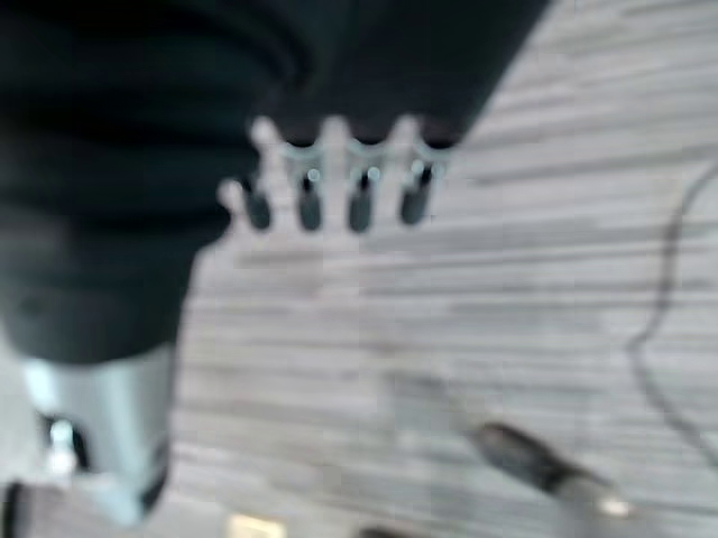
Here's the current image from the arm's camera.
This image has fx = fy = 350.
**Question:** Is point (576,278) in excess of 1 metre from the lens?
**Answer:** No.

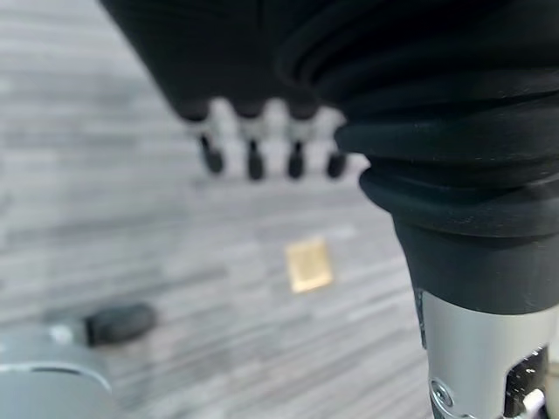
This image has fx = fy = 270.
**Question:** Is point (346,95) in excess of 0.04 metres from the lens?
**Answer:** Yes.

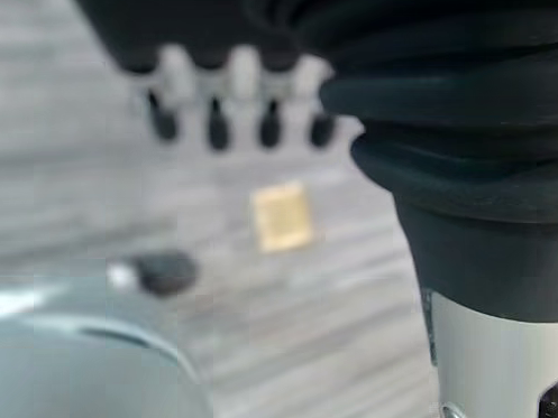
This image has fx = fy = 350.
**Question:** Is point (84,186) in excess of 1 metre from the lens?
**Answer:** No.

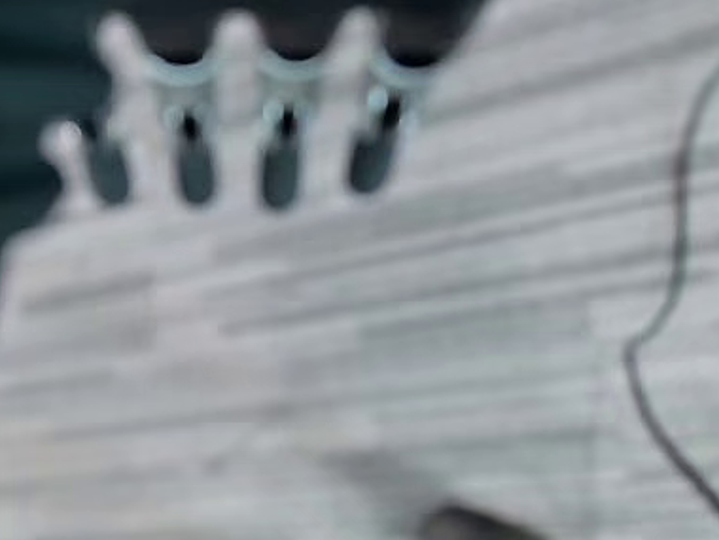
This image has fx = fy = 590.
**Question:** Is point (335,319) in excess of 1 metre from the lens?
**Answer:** No.

